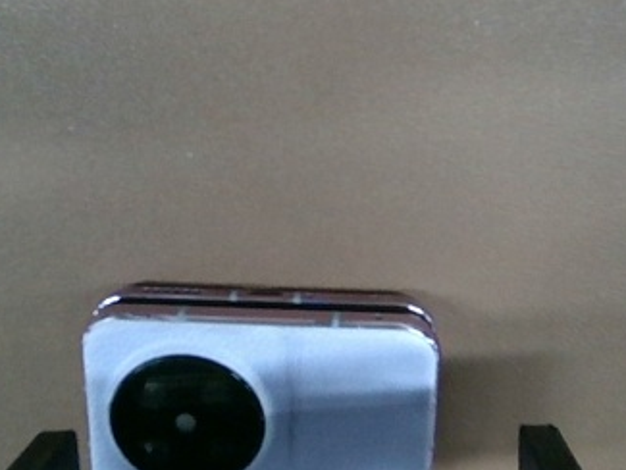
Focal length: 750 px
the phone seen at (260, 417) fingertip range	1.6 centimeters
